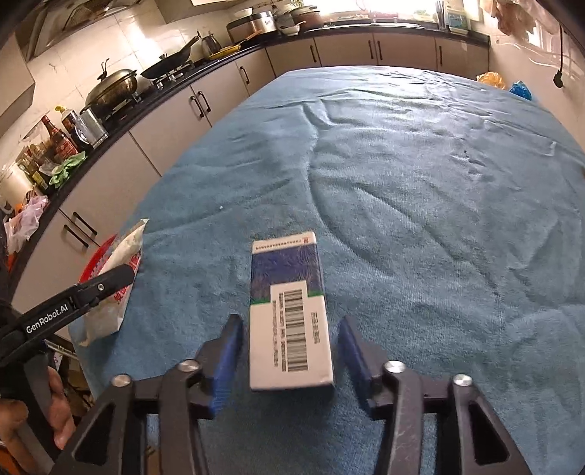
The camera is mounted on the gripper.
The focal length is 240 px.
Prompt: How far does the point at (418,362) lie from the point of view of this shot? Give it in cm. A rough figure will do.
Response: Approximately 10 centimetres.

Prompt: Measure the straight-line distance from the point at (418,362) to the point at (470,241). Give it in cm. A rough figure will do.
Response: Just about 9 centimetres.

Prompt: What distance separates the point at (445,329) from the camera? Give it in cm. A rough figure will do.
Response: Approximately 10 centimetres.

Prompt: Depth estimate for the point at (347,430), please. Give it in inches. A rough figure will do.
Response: That's 3 inches.

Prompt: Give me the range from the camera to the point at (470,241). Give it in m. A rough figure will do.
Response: Looks like 0.13 metres.

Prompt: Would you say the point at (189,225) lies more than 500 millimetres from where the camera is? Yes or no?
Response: no

